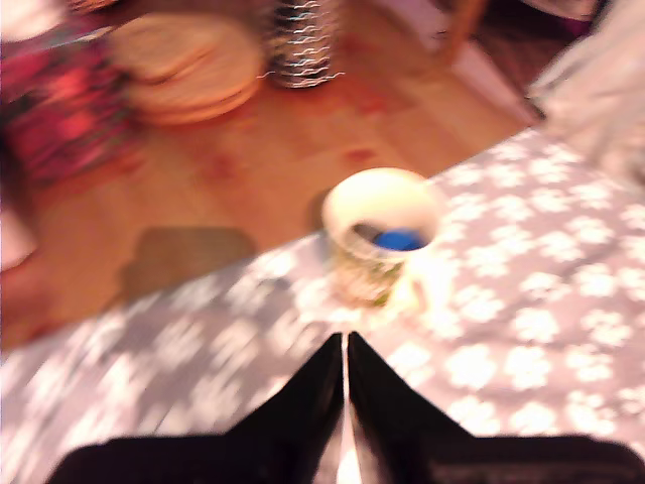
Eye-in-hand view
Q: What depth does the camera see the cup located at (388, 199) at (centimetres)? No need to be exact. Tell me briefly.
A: The cup located at (388, 199) appears at a camera distance of 36 cm.
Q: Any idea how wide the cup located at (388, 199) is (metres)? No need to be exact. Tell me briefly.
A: The cup located at (388, 199) is roughly 0.08 m across.
